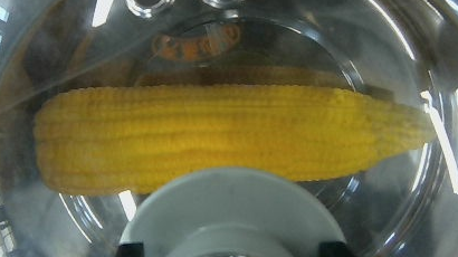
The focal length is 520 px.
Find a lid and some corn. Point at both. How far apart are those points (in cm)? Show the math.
Lid: pixel (142, 8), depth: about 21.2 cm
Corn: pixel (107, 140), depth: about 22.5 cm
Gap across the image: about 5.8 cm
Depth gap = 22.5 - 21.2 = 1.3 cm
Total distance = sqrt(gap across the image^2 + depth gap^2) = sqrt(5.8^2 + 1.3^2) = 5.9 cm
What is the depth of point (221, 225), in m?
0.139
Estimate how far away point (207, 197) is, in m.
0.143
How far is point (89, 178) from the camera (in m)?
0.228
